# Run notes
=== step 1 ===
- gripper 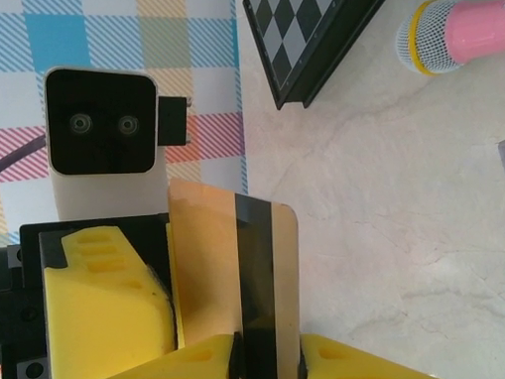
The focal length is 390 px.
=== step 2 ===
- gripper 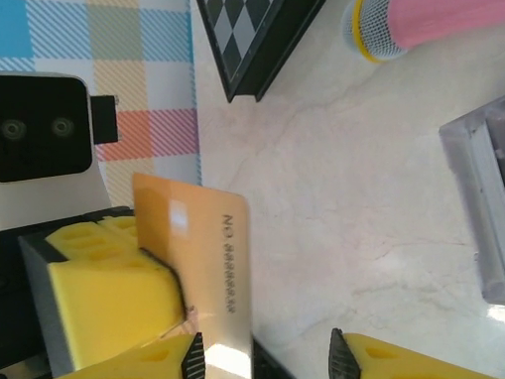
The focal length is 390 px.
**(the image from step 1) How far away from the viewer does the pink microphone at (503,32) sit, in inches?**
From the look of it, the pink microphone at (503,32) is 9.1 inches from the camera.

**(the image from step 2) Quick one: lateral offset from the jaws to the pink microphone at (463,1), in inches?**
I need to move sideways to line up with the pink microphone at (463,1), and the move is 4.4 inches to the right.

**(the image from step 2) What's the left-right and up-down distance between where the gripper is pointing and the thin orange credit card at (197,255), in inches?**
In the wrist camera view, aligning the jaws with the thin orange credit card at (197,255) takes a move of 0.7 inches to the left and 0.6 inches up.

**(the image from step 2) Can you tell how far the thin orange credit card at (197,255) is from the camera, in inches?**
The camera is separated from the thin orange credit card at (197,255) by 4.0 inches.

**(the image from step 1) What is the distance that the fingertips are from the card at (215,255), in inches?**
The Euclidean distance from the gripper fingertips to the card at (215,255) is 1.0 inches.

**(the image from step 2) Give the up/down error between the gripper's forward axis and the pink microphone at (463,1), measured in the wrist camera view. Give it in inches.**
The TCP, moving up or down in the tool frame to center on the pink microphone at (463,1), needs to go 3.2 inches up.

